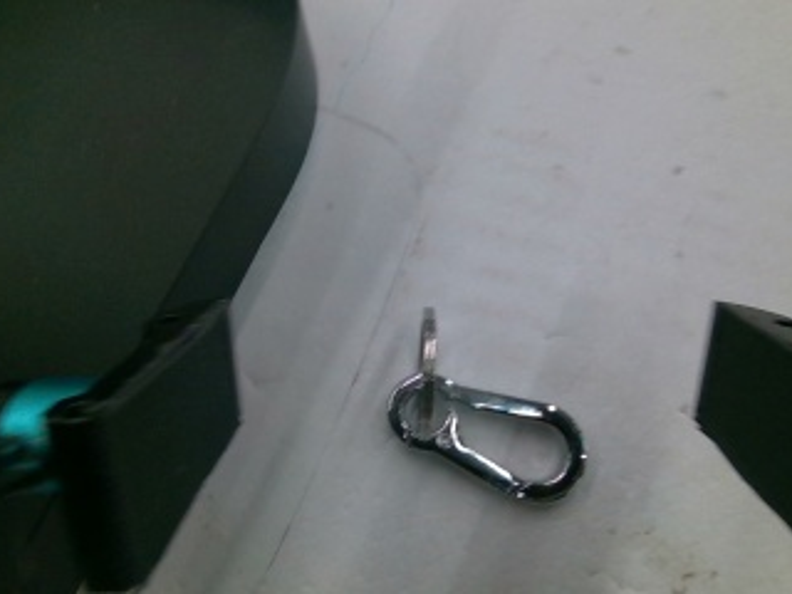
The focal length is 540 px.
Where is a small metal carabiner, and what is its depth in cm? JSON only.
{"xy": [426, 384], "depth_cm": 13.3}
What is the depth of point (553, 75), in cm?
16.8
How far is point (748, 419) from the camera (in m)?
0.08
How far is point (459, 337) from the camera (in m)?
0.14
